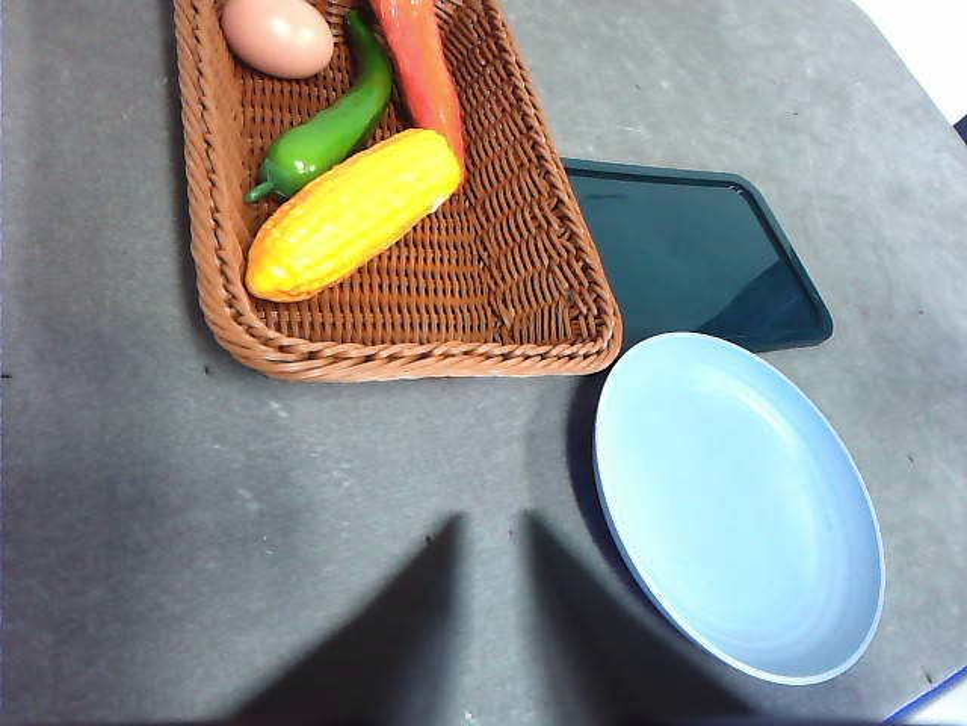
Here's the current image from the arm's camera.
### Left or right: which way must the jaws travel to line up with the green pepper? Reply in plain English.
The green pepper? left.

### The corn: left or right of the hand? Reply in plain English.
Looks like left.

### Along the gripper's pointing direction, how far is the fingertip plane from the brown wicker basket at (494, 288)? Reply in plain English.
Approximately 11.0 inches.

### Fingertips to the plate at (741, 515), what's the distance? Reply in plain English.
12.9 inches away.

### Looking at the wrist camera feed, what's the up/down separation between the green pepper and the gripper's pointing line? Reply in plain English.
Roughly 2.1 inches up.

